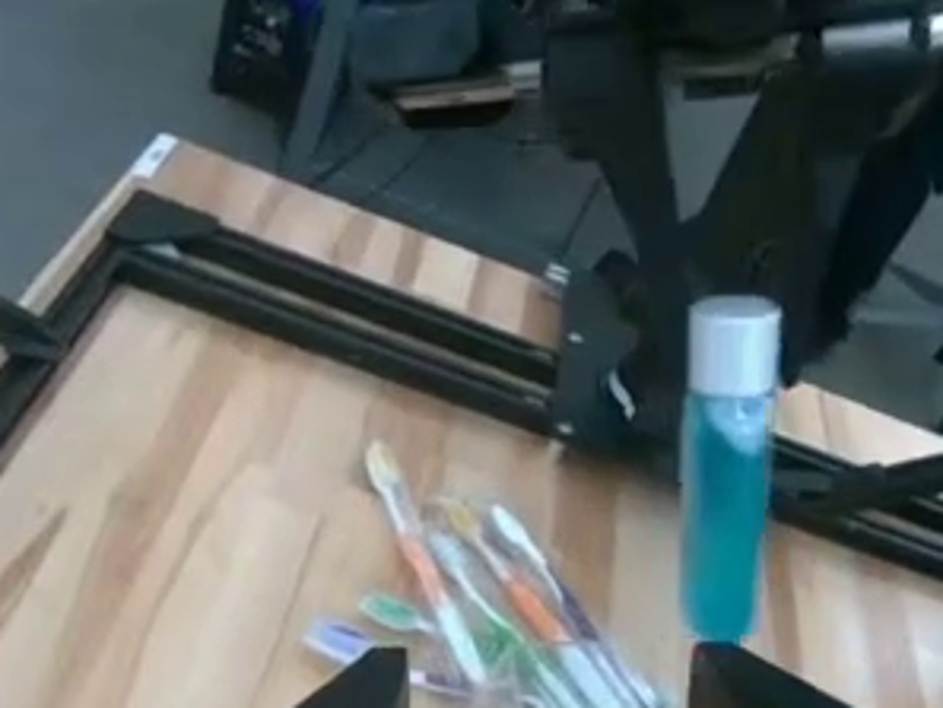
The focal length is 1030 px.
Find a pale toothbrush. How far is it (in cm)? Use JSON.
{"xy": [385, 477], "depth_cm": 62.7}
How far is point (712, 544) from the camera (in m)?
0.27
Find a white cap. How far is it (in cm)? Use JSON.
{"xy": [731, 322], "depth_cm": 24.2}
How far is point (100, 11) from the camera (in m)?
2.51
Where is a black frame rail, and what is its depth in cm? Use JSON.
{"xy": [166, 252], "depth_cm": 67.8}
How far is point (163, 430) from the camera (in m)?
0.60
